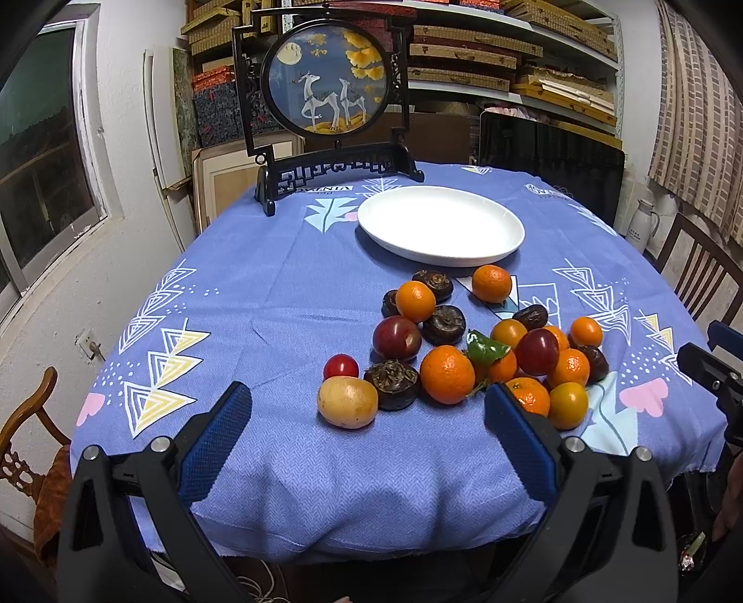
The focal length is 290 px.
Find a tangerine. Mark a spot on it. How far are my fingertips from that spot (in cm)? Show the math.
Where the fingertips would meet: at (367, 380), depth ~ 13.1 cm
Tangerine: at (447, 371), depth ~ 19.7 cm
Forward = object depth - fingertip depth = 19.7 - 13.1 = 6.6 cm
Right of the fingertips ~ 5.8 cm
Down from the fingertips ~ 1.3 cm
Distance = sqrt(forward**2 + right**2 + down**2) = sqrt(6.6**2 + 5.8**2 + 1.3**2) = 8.9 cm
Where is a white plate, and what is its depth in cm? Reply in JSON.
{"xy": [429, 225], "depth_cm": 44.8}
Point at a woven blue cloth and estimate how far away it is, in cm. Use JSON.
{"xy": [264, 298], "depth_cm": 32.1}
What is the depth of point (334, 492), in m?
0.150
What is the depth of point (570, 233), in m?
0.449
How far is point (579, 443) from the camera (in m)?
0.059
